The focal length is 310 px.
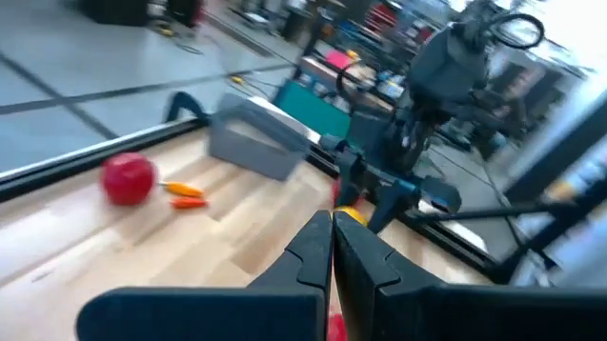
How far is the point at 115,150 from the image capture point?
0.475 metres

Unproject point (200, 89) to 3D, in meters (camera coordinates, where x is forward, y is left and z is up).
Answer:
(2.877, 0.956, 0.758)

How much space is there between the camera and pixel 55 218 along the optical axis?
36.1cm

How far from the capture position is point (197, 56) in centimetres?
345.3

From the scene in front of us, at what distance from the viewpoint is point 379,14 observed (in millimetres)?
3950

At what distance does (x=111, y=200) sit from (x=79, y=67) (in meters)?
2.458

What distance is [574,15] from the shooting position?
3.561 m

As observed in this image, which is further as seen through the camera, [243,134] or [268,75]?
[268,75]

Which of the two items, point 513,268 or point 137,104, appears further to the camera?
point 137,104

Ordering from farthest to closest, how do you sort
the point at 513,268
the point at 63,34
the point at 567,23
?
1. the point at 567,23
2. the point at 63,34
3. the point at 513,268

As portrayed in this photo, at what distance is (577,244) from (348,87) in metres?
2.327

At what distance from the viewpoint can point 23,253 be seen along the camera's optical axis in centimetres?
31.7

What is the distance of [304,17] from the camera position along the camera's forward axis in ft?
16.376

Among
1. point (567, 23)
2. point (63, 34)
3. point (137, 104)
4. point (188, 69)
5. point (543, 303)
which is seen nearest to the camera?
point (543, 303)

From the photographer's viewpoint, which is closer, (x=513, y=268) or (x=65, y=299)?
(x=65, y=299)

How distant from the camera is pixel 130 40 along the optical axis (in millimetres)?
3019

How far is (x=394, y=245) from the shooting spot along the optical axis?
62.9cm

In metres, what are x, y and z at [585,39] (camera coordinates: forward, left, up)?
(3.592, -3.325, 1.544)

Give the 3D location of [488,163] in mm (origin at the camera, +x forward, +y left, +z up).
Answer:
(4526, -2743, 106)

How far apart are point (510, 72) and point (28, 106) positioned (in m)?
4.980

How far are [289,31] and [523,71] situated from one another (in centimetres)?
348.4

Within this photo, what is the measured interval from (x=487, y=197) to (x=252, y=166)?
368.5 centimetres

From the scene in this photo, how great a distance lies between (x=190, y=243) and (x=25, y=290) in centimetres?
16.9
